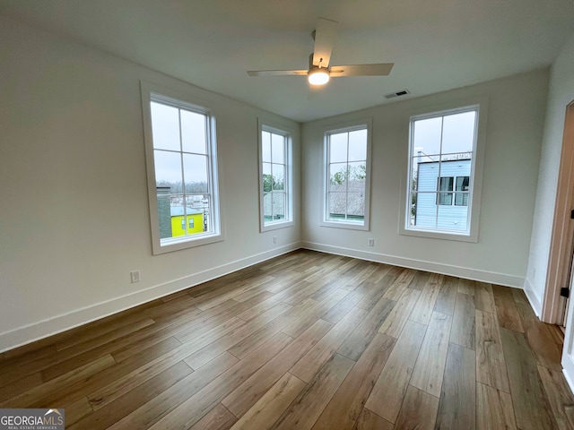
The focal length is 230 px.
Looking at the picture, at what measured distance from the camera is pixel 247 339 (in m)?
1.99

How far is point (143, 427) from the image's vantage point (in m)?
1.25

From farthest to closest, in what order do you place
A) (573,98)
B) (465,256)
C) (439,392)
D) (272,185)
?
1. (272,185)
2. (465,256)
3. (573,98)
4. (439,392)

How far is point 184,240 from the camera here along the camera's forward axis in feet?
9.76

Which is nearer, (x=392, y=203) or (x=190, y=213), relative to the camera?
(x=190, y=213)

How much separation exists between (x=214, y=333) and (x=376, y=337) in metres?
1.40

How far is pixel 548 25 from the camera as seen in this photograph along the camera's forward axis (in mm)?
1865

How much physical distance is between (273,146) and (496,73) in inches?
122

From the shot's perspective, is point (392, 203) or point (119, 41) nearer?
point (119, 41)

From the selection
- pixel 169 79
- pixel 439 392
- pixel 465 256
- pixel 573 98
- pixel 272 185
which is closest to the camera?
pixel 439 392

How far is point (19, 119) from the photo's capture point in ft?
6.04

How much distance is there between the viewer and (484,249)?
10.1 ft

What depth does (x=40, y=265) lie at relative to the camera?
1988mm

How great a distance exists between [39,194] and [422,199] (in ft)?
14.5

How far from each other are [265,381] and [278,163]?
138 inches

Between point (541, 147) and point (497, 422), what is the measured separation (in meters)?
2.94

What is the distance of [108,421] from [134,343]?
0.72 meters

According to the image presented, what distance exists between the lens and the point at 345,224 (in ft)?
14.0

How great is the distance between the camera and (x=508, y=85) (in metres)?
2.79

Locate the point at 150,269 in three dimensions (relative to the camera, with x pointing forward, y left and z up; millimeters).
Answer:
(2666, 1559, -618)

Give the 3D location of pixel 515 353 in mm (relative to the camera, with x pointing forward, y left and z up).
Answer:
(1780, -1737, -1055)

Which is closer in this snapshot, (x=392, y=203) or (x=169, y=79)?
(x=169, y=79)

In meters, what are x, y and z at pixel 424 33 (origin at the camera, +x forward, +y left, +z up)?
(1.97, -1.16, 1.53)
